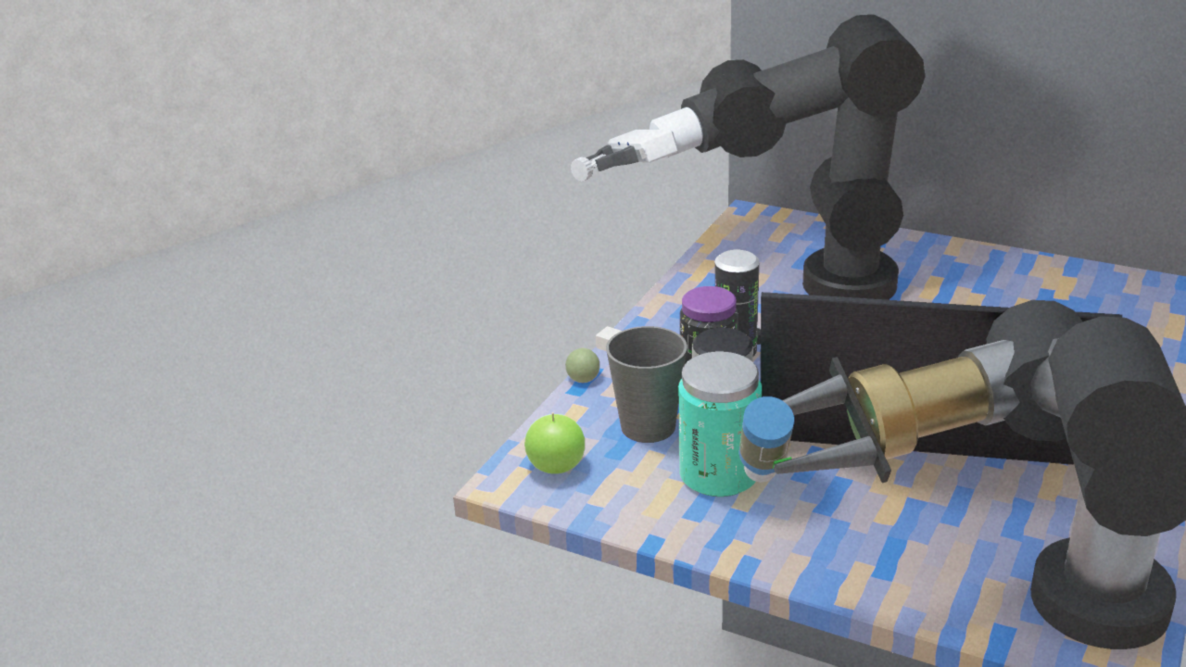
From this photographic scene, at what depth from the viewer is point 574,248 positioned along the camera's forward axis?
12.656 ft

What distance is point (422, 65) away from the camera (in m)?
4.28

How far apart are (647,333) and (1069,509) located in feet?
1.59

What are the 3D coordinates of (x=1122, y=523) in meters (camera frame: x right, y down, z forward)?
(0.447, 0.161, 1.066)

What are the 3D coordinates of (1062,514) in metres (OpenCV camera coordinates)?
(0.479, 0.185, 1.290)

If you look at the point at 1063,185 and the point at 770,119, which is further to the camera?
the point at 1063,185

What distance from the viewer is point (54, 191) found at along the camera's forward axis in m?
3.70

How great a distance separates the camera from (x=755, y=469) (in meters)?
1.14

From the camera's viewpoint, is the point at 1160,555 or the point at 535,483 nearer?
the point at 1160,555

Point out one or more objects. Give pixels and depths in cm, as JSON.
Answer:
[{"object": "bottle", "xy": [764, 436], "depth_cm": 109.5}, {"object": "bolt", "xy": [584, 168], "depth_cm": 157.0}]

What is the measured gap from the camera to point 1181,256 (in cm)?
169.2

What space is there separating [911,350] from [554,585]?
4.705 feet

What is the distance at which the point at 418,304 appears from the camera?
359.9 centimetres

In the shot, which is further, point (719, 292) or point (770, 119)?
point (770, 119)

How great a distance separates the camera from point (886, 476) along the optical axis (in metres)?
1.12

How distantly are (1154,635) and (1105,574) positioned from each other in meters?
0.07

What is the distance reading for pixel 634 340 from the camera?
143.8 centimetres

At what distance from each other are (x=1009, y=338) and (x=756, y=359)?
43.7 cm
